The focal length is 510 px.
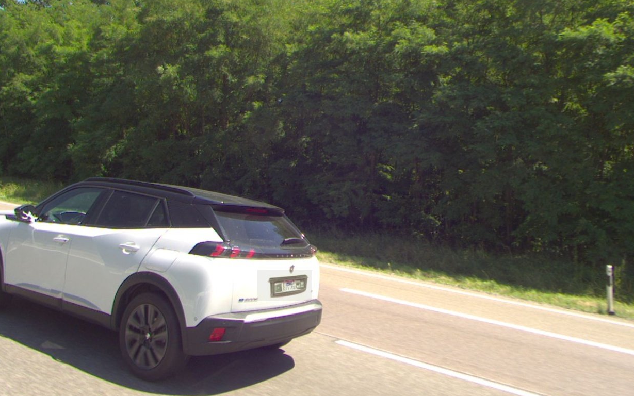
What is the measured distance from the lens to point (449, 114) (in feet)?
60.7

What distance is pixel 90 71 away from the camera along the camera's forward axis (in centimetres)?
3736

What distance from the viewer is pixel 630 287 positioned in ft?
51.9

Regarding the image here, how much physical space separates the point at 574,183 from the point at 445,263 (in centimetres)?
519

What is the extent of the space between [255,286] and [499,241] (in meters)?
18.7

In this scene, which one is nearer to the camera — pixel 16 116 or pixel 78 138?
pixel 78 138

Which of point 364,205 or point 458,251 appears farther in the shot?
point 364,205

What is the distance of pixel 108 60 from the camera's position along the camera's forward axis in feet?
101

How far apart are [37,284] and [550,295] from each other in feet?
43.3

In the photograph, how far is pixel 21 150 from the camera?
41.0 m

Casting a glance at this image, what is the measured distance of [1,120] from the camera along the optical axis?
1820 inches

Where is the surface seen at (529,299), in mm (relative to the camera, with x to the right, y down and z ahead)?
(5491, 2530, 13022)

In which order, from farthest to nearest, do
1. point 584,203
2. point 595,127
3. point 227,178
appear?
point 227,178, point 584,203, point 595,127

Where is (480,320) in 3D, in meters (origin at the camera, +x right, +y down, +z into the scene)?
(2.87, 2.08, 8.85)

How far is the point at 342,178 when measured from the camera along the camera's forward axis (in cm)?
2332

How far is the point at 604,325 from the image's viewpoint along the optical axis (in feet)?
33.7

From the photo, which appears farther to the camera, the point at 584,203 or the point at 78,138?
the point at 78,138

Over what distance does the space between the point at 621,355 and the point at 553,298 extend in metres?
6.56

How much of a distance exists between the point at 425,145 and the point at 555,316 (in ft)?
33.2

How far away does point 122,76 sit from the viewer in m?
31.4

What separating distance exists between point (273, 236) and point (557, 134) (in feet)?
53.5

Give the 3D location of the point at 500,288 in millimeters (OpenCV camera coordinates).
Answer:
(5295, 2515, 14589)

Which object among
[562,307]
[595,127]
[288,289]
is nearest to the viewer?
[288,289]
